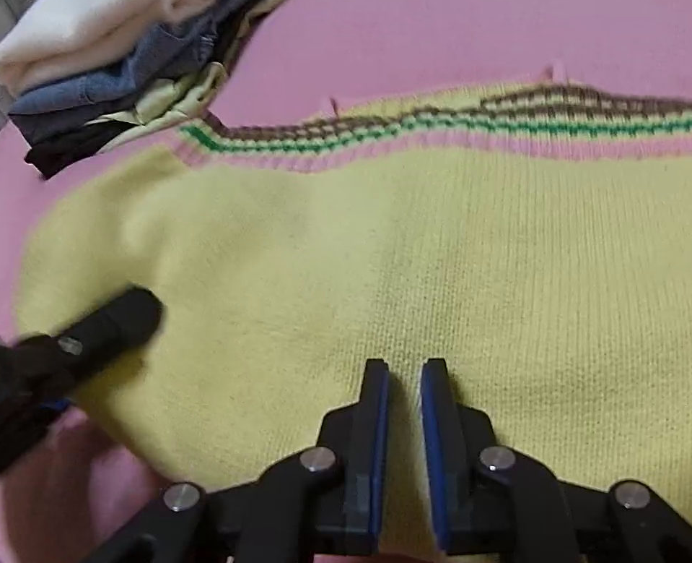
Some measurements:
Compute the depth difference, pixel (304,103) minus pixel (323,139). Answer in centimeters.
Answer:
7.2 cm
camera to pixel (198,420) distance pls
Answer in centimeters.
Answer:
13.4 cm
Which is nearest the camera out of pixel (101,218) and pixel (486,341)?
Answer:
Pixel (486,341)
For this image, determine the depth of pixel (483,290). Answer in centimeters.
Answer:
12.8 cm
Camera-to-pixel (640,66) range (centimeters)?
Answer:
18.5 cm
